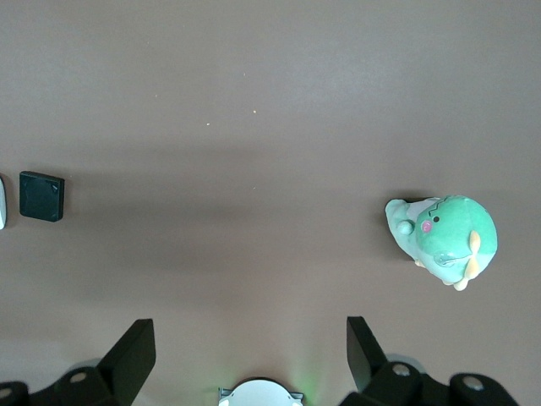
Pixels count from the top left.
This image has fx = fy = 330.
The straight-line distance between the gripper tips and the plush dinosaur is 37 centimeters.
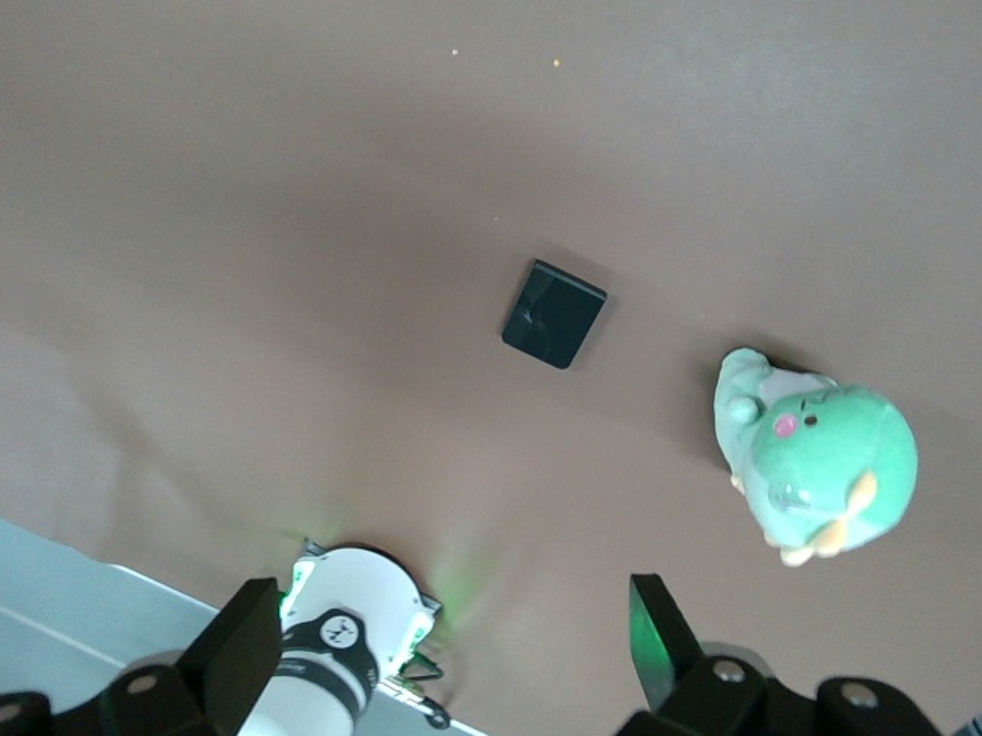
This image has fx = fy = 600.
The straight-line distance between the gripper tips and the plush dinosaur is 31 centimeters.
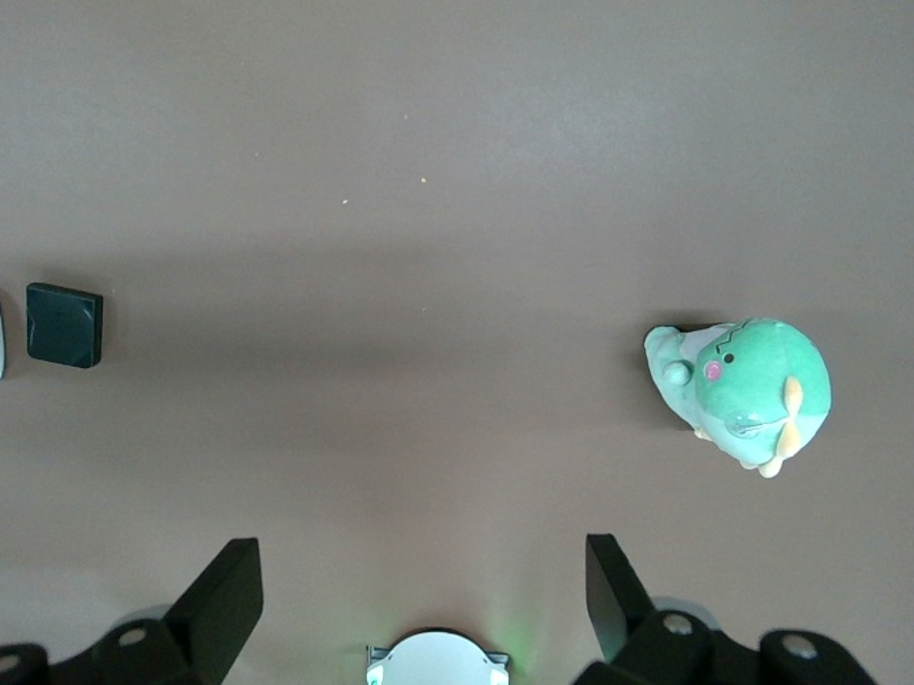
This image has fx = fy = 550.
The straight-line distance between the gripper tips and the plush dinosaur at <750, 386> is 37 centimeters.
